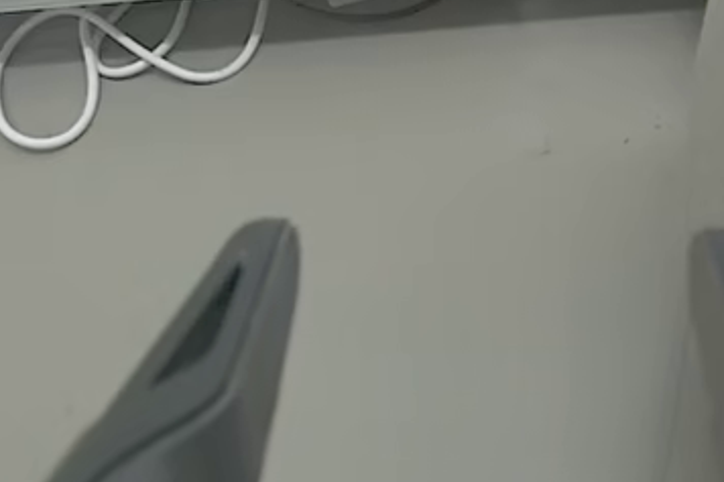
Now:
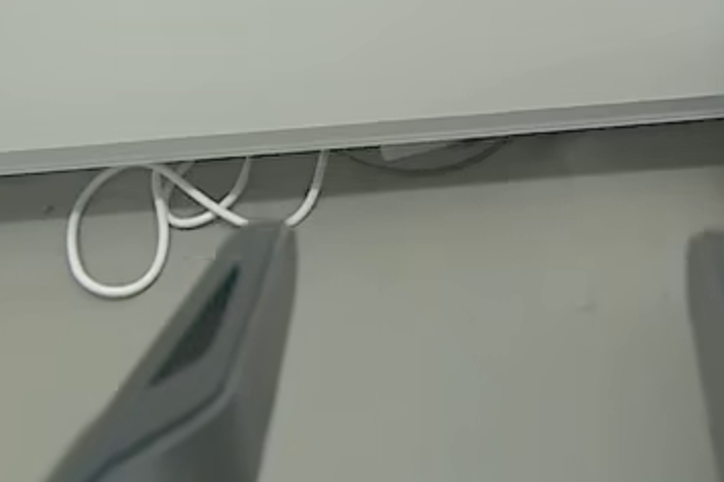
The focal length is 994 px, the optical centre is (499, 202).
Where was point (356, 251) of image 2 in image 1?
[304, 103]
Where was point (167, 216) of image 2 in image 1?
[97, 66]
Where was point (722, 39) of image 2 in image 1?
out of view
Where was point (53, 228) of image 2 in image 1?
out of view
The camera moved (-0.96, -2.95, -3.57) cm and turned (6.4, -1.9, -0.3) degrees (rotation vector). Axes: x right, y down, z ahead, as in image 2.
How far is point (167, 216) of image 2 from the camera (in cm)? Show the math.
Match in image 1: (97, 66)
Lens distortion: small
With the camera's turn undone = (97, 66) rotated by (-6.4, 1.9, 0.3) degrees = (139, 177)
Parallax in y = 177 - 216 = -39 px
Pixels from centre = 177 - 202 = -25 px
Depth = (focal length * move down - pixels from centre * move ahead) / parallax = (994 * (-2.95) - (-25) * (-3.57)) / (-39) = (-2932.3 - 89.25) / (-39) = -3021.55 / (-39) = 77.5 cm
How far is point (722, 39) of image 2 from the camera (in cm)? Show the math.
Match in image 1: out of view, so can't triangulate
Depth ≈ 69.4 cm
